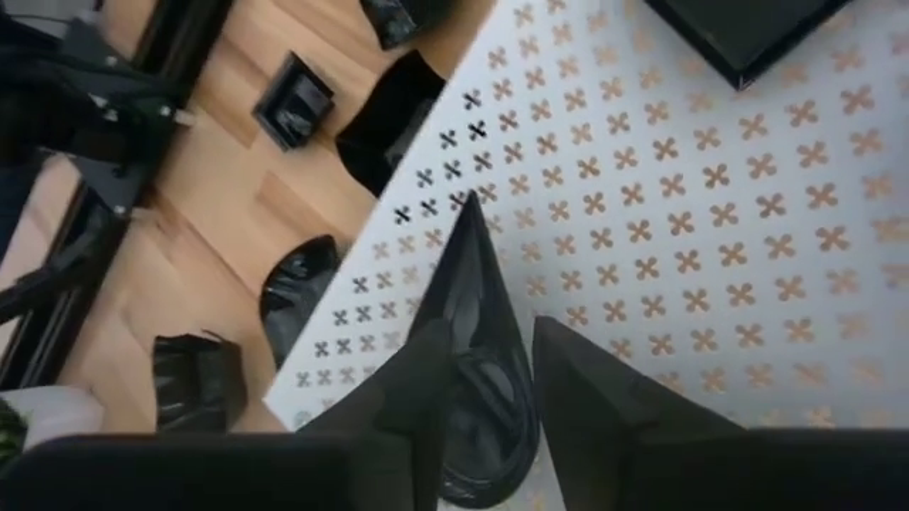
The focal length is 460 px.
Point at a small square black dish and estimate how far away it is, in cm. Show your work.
Position in the image: (294, 105)
Opposite edges: (270, 135), (314, 76)
Apparent size = √((314 − 270)² + (135 − 76)²) = 74 px
Physical size ≈ 5.9 cm
Depth = focal length × physical size / apparent size = 460 × 5.9 / 74 = 36.7 cm
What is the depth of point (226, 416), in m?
0.367
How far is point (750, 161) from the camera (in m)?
0.124
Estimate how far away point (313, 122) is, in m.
0.354
